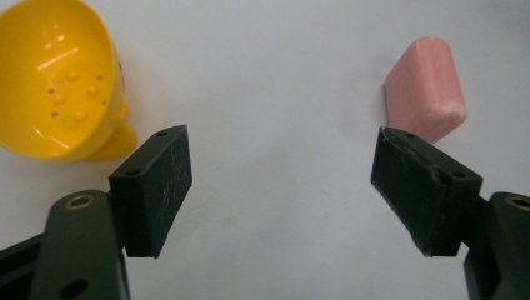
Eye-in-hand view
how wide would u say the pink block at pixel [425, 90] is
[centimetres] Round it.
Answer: 6 cm
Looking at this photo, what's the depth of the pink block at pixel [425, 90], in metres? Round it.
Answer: 0.18 m
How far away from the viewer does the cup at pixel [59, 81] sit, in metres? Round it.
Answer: 0.19 m
